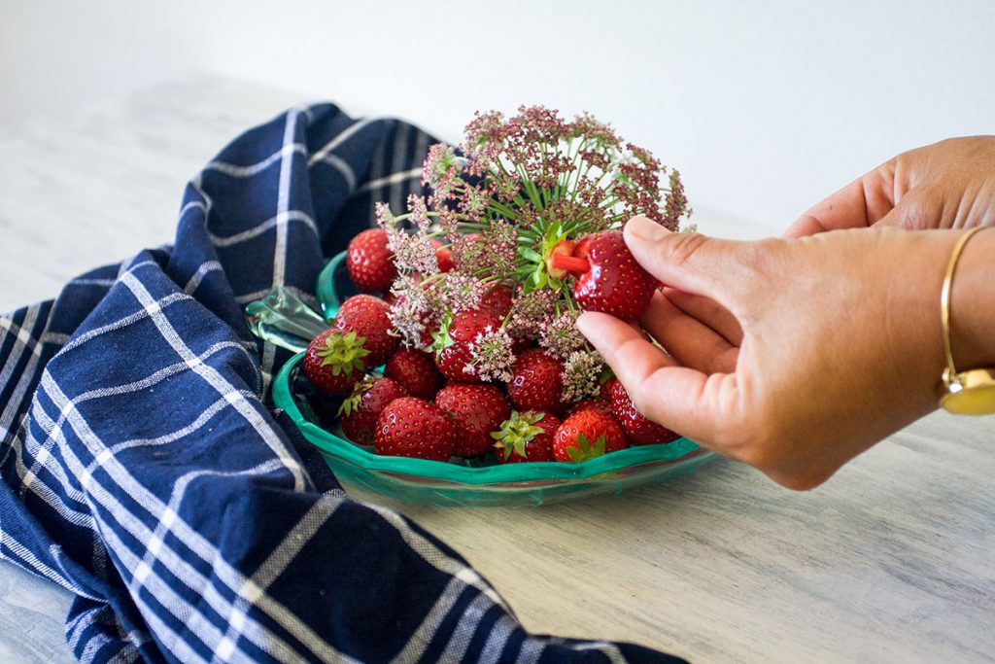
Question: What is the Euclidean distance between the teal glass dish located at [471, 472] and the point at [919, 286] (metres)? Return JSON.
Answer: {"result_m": 0.214}

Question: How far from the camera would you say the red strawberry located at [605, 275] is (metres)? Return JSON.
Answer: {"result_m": 0.706}

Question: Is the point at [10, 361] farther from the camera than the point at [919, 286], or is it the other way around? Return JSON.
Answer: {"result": "point at [10, 361]"}

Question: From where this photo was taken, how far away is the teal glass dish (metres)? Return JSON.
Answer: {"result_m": 0.713}

